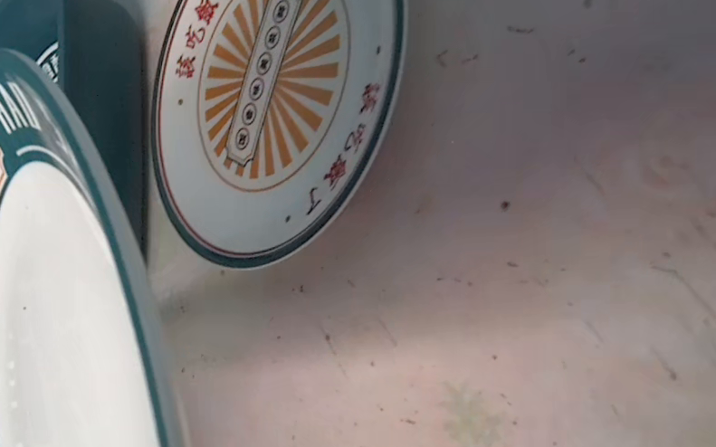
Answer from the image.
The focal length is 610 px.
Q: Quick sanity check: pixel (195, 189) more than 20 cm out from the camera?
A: Yes.
